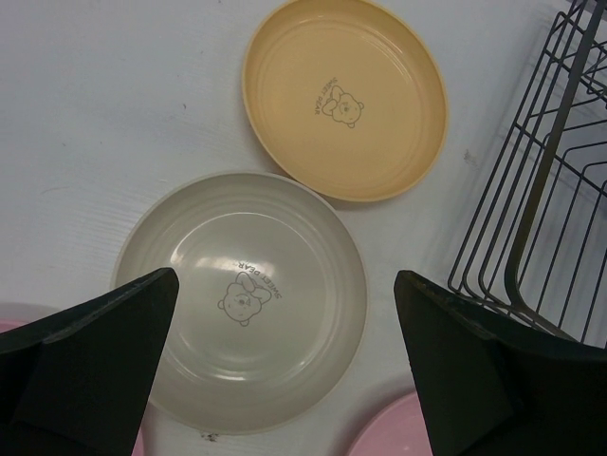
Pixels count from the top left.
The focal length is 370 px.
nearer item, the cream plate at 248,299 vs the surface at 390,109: the cream plate at 248,299
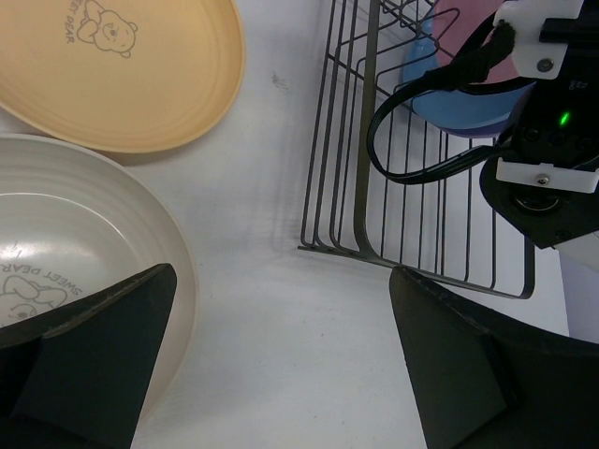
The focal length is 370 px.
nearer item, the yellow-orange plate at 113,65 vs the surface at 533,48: the surface at 533,48
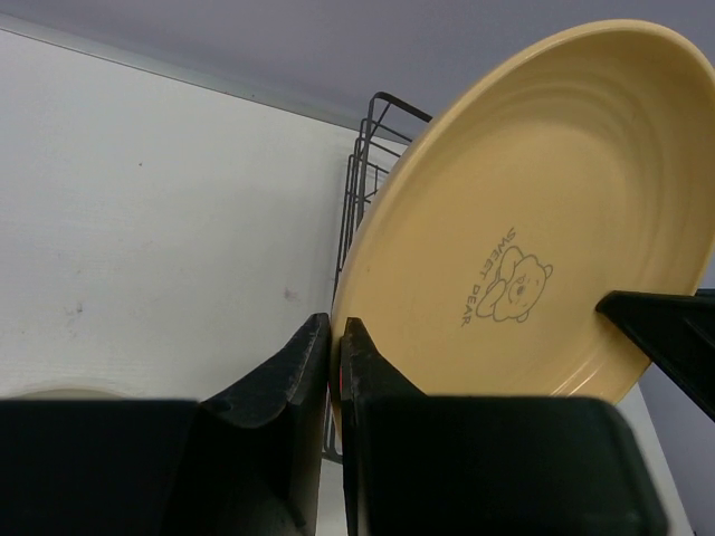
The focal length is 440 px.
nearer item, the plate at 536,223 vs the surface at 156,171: the plate at 536,223
